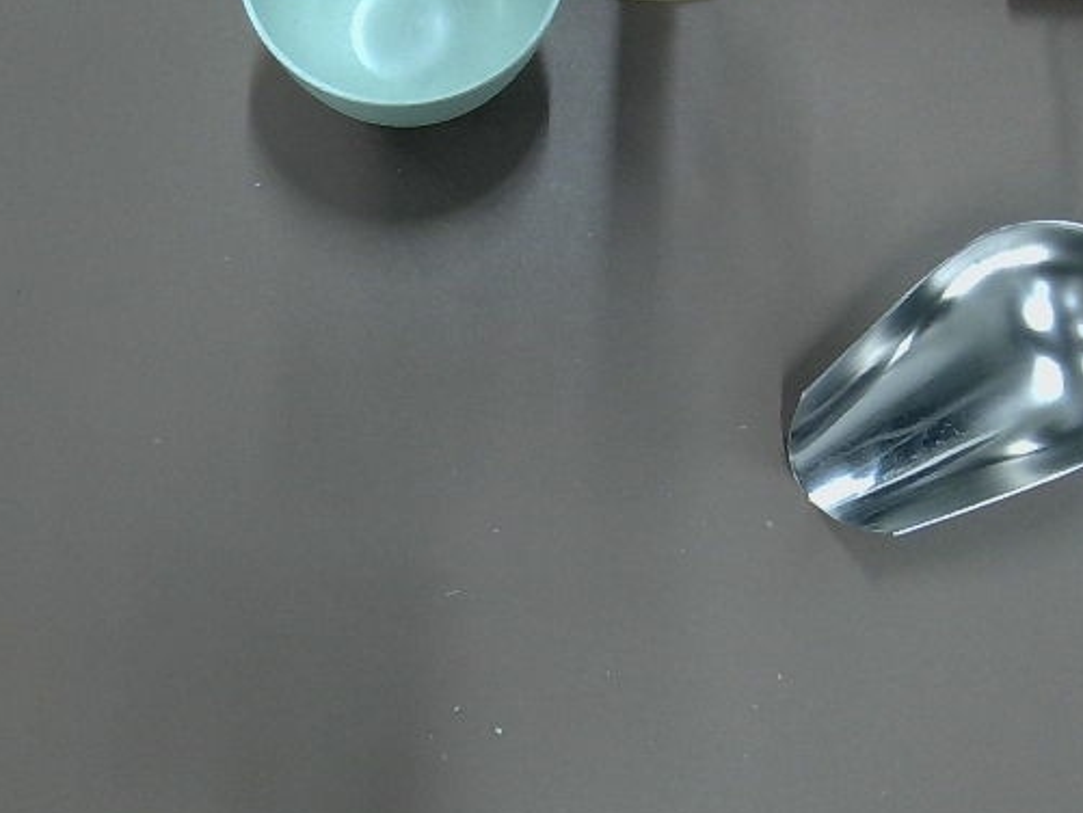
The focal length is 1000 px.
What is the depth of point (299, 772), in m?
0.41
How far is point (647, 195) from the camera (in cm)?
44.4
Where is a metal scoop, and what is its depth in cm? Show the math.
Position in the image: (995, 383)
Edge pixels: (932, 273), (1015, 491)
Size in the image = √((1015 - 932)² + (491 - 273)²) = 233 px
True size ≈ 9.3 cm
Distance from the camera = focal length × true size / size in the image = 1000 × 9.3 / 233 = 39.9 cm
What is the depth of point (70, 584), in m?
0.43
